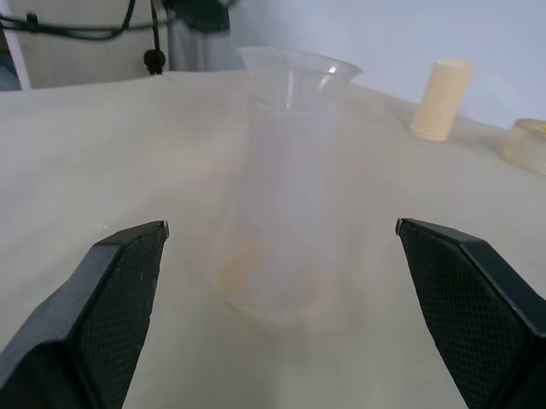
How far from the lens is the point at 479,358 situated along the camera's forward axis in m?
0.07

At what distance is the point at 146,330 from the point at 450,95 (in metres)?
0.59

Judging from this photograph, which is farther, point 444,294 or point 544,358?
point 444,294

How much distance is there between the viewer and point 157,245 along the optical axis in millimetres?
92

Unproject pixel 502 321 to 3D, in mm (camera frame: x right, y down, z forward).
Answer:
(43, 21, 60)

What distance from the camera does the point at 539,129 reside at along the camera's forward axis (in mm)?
494

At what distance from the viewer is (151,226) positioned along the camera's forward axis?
0.09m

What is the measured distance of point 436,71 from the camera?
1.777 feet

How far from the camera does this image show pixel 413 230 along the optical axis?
0.09 m

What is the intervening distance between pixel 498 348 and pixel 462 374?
0.043ft

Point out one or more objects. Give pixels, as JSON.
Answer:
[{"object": "clear colourless funnel", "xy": [294, 67]}]

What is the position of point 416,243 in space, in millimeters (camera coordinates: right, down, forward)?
(41, 11, 92)

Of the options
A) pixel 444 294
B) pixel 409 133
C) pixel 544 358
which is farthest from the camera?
pixel 409 133

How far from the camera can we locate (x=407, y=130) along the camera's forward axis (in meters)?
0.57

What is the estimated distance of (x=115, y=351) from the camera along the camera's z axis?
0.07 meters

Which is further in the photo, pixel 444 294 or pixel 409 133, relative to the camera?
pixel 409 133

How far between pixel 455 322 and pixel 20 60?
106.1 centimetres

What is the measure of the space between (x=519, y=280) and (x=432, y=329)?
2.5 cm
